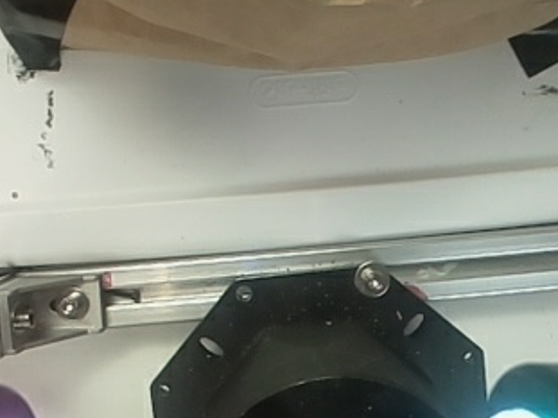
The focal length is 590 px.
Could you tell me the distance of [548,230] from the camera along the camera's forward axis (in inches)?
11.81

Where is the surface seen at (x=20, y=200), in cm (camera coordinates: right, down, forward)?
(-12.8, -0.5, 28.6)

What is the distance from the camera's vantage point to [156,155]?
11.36 inches

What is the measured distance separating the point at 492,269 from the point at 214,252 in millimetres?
140

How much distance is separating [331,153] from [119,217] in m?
0.108

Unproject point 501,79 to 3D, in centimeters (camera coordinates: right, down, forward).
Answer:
(10.9, -6.3, 29.2)

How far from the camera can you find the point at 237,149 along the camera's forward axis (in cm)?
28.9

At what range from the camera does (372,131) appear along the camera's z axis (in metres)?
0.291

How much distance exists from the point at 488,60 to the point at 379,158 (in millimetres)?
72

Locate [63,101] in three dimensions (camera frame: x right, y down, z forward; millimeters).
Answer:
(-107, -54, 288)

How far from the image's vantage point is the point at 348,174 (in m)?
0.291

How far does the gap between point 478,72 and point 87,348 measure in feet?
0.797

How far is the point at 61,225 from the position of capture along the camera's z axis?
0.936 feet

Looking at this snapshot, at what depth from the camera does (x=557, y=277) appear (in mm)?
305

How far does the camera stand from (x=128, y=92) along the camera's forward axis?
0.946 feet

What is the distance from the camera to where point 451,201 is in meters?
0.291

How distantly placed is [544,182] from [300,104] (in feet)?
0.408
